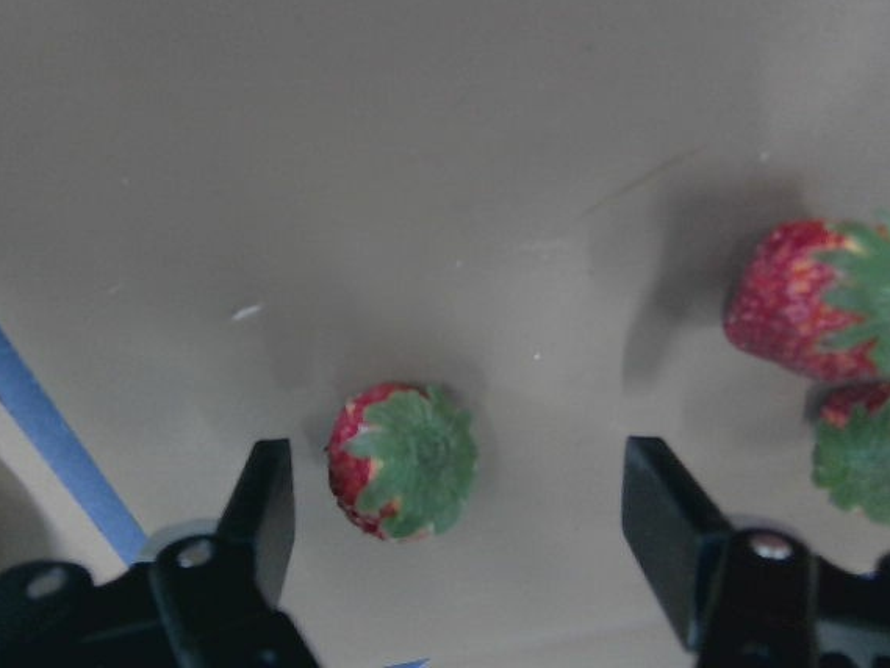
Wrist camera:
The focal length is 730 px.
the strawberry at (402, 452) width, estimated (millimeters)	29
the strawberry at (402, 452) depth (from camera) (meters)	0.142
